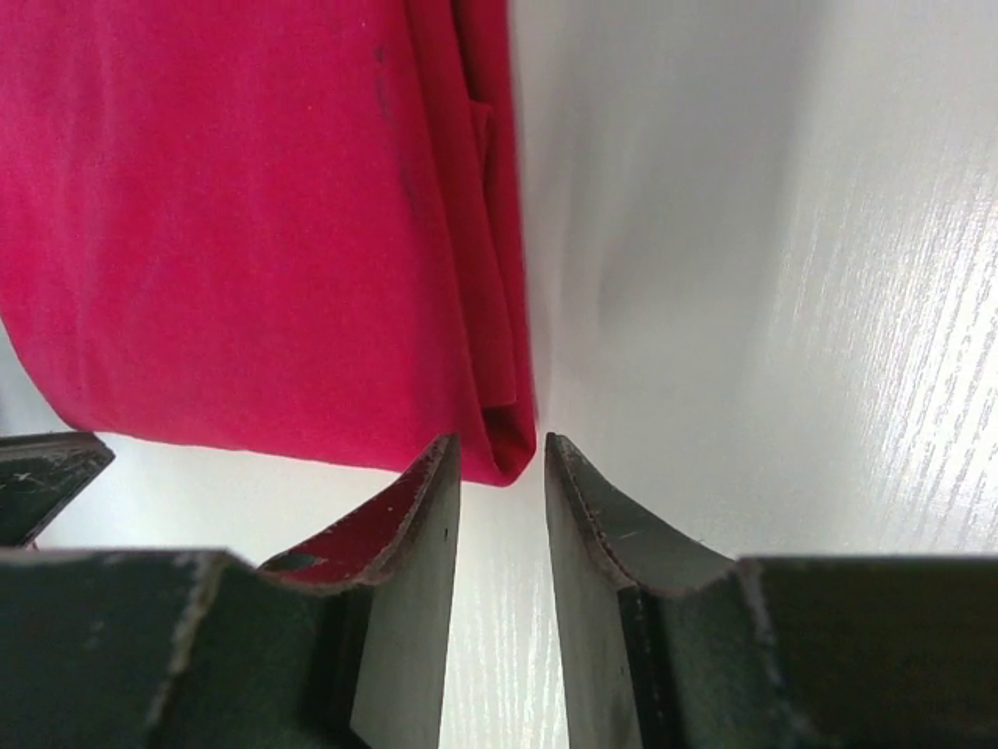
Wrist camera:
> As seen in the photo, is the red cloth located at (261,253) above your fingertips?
Yes
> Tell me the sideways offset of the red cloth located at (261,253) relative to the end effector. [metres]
Left: 0.073 m
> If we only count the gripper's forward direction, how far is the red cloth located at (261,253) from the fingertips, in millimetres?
61 mm
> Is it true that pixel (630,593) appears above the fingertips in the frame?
No
